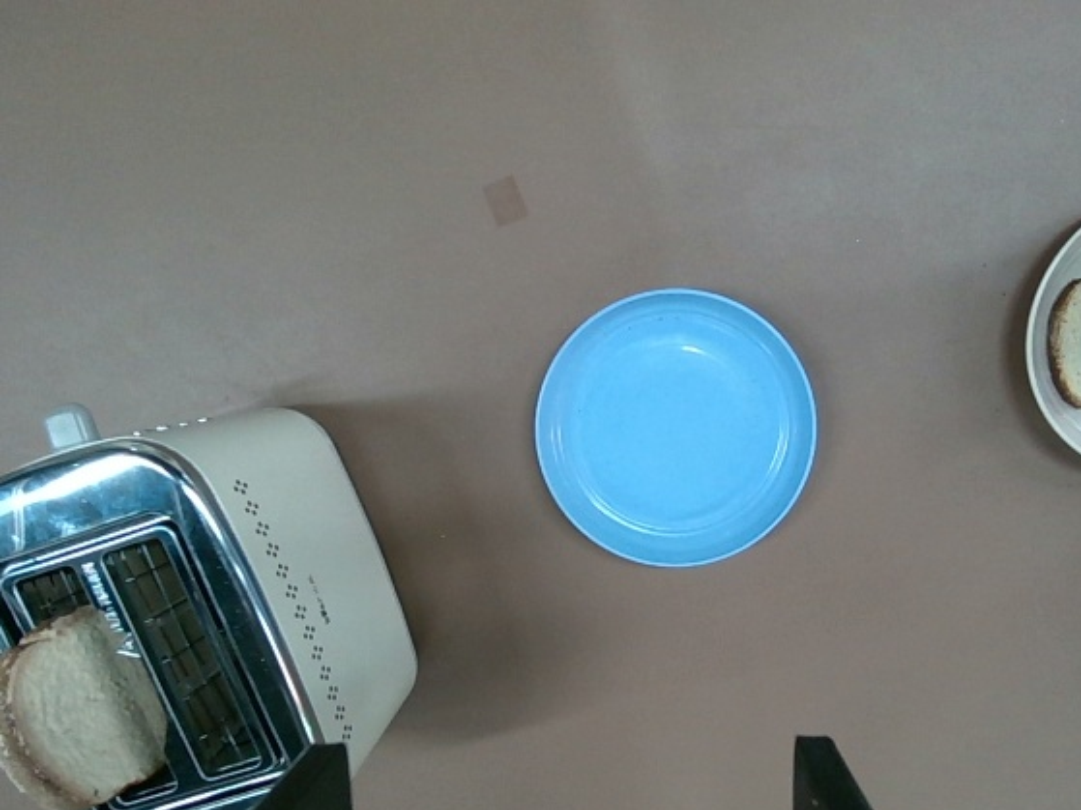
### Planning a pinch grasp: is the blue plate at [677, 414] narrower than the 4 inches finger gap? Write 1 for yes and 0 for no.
0

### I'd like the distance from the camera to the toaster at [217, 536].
Roughly 15.4 inches.

